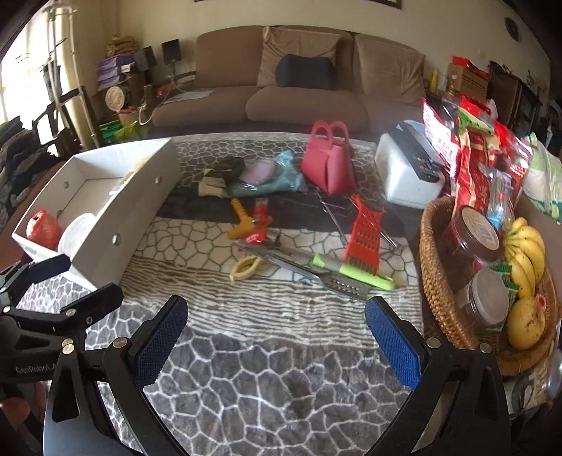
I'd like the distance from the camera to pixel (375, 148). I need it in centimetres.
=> 55.3
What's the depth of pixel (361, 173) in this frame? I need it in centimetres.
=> 46.0
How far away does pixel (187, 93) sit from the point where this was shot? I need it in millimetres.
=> 1137
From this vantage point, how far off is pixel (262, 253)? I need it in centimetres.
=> 29.0
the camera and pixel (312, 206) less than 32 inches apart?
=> yes
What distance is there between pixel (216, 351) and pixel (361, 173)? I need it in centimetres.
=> 45.4
